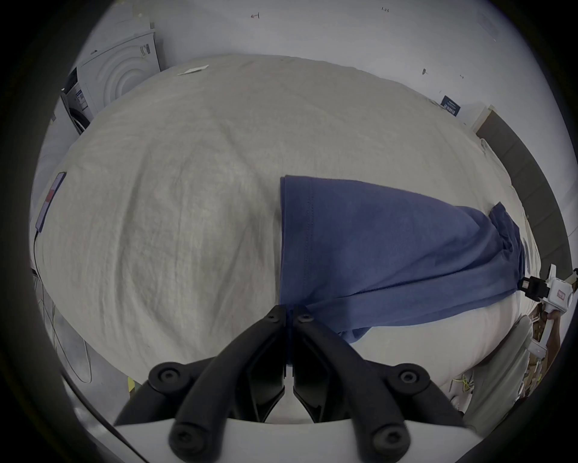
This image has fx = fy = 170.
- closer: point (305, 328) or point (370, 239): point (305, 328)
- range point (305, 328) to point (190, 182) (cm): 16.4
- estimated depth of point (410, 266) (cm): 13.5
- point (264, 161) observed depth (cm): 16.9
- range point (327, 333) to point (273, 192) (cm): 12.2
